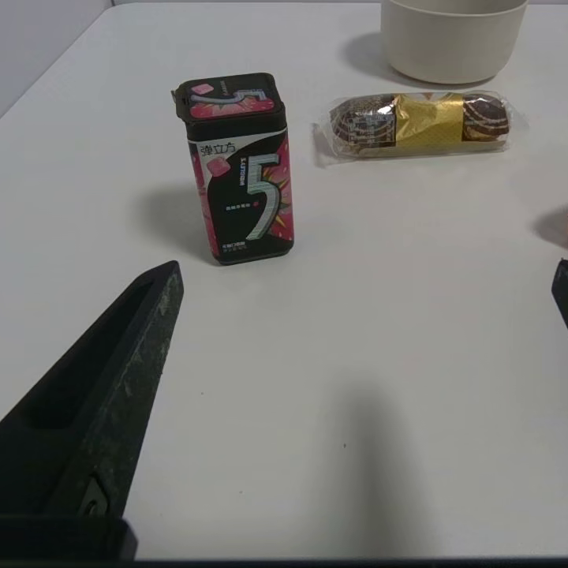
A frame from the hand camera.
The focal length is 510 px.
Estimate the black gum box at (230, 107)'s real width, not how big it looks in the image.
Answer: ~40 mm
